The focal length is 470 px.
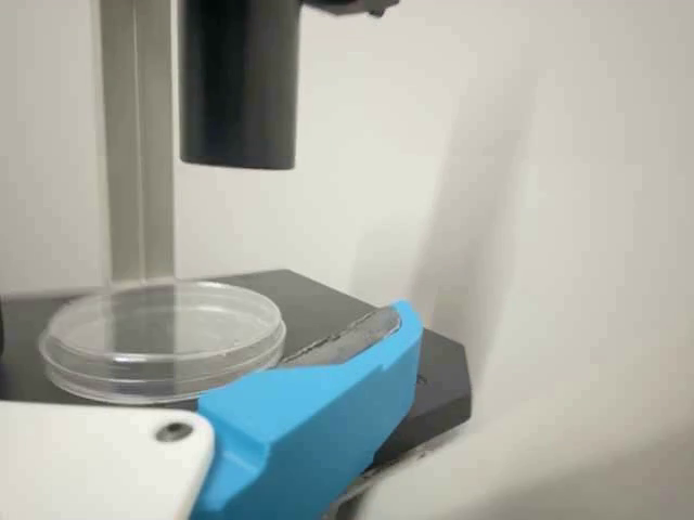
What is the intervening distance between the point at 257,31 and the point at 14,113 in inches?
32.85

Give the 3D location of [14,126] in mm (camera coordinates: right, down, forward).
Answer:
(-563, -225, 808)

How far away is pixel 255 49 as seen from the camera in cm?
17.6

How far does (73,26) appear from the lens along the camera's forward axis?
0.781m

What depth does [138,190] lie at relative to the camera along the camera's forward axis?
1.095 feet

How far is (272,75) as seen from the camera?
18.2 centimetres

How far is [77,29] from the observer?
782mm

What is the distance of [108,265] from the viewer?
33.2 centimetres

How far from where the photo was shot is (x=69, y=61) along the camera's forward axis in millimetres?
796

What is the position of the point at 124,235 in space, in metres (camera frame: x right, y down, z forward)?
(-0.156, -0.016, 0.333)

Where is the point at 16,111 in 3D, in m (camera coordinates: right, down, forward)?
(-0.555, -0.249, 0.801)

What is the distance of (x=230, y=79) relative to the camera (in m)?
0.177

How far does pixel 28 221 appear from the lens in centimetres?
86.3
